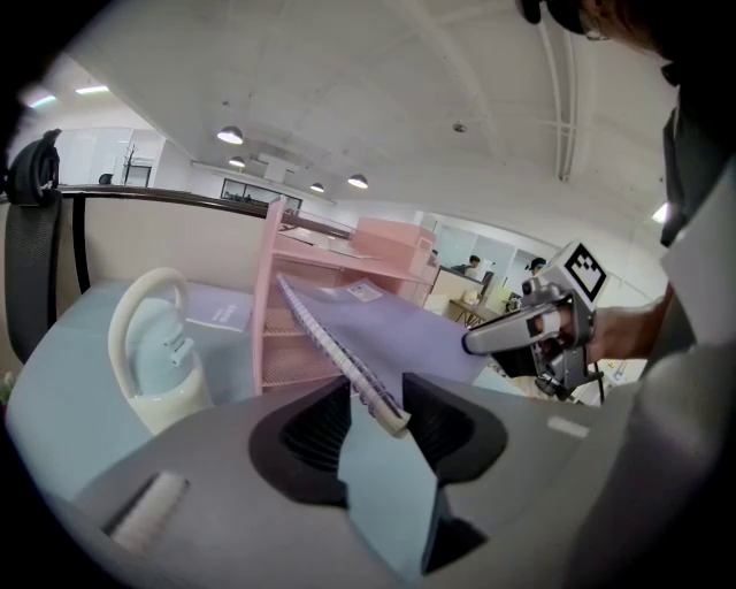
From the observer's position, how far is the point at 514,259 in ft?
13.360

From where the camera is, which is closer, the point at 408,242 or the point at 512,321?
the point at 512,321

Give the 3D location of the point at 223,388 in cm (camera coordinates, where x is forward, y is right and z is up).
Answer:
(20.4, -23.4, -15.3)

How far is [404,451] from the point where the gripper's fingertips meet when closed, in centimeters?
23.8

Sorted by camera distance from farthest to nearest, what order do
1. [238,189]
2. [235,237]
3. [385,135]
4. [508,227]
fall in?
1. [238,189]
2. [385,135]
3. [508,227]
4. [235,237]

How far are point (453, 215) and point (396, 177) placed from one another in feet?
6.515

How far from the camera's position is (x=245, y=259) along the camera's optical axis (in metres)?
0.483

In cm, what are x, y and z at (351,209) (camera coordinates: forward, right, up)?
(544.9, -63.9, 277.9)

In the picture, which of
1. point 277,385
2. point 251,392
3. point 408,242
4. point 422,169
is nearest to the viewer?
point 277,385

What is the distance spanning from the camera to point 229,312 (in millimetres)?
367

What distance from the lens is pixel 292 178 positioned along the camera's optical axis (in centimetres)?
522.3

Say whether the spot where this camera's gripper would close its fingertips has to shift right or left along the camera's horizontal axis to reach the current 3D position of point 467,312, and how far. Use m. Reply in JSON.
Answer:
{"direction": "right", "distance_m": 1.027}

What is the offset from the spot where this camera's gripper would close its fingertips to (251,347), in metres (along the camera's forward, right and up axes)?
(0.194, -0.252, -0.060)

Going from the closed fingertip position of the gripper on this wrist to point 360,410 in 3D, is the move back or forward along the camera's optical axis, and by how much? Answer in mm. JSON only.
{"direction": "forward", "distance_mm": 160}

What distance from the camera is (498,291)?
2144 millimetres

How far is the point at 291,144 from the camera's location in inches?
157.83

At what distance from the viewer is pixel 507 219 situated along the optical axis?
107.84 inches

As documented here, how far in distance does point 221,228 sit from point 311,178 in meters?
6.757

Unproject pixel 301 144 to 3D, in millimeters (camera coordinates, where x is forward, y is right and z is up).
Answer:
(3989, -2033, 4408)

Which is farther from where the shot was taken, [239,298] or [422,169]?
[422,169]

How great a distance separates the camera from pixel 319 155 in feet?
14.812

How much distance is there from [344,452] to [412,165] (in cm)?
525.0

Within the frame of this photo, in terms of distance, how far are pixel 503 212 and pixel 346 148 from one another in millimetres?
4270

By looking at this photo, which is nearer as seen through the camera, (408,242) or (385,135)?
(408,242)

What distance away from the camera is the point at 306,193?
5620mm

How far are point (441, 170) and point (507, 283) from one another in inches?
142.20

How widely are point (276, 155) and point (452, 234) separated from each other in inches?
246.35
